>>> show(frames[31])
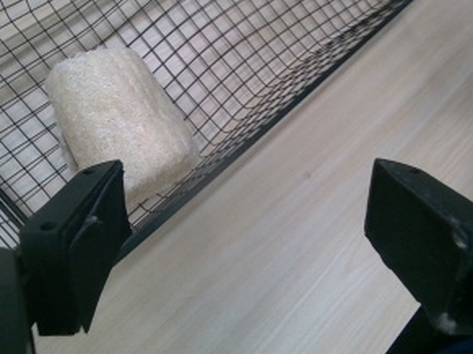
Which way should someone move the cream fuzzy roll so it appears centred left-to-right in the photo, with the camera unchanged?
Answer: Right
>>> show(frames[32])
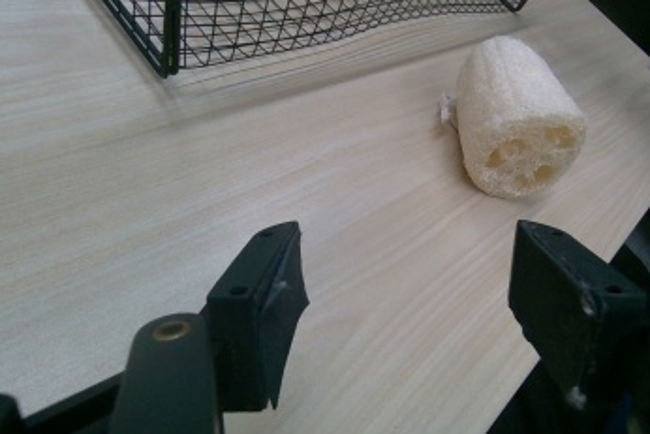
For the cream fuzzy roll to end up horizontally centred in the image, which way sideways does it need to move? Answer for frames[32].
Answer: Left
